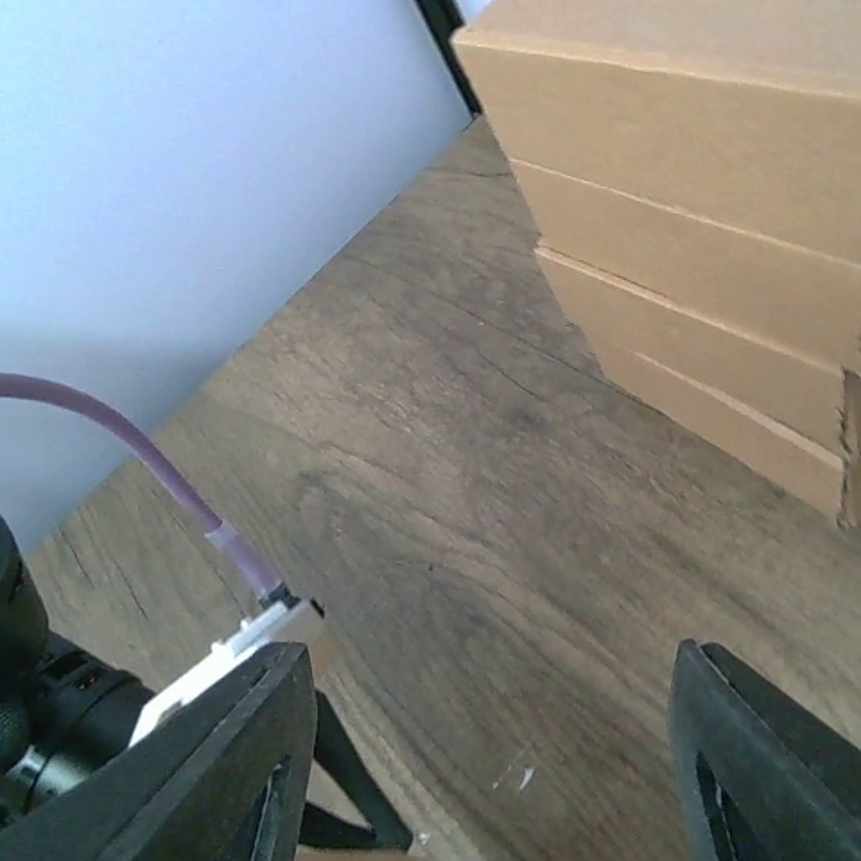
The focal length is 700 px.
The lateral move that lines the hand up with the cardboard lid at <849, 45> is 9.5 cm to the right.
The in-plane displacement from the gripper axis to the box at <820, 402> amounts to 14.1 cm to the right and 4.4 cm down.
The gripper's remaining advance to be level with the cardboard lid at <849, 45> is 14.1 cm.
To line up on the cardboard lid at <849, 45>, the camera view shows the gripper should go up.
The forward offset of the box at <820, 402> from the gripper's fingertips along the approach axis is 20.5 cm.
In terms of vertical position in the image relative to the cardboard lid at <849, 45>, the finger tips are further down.
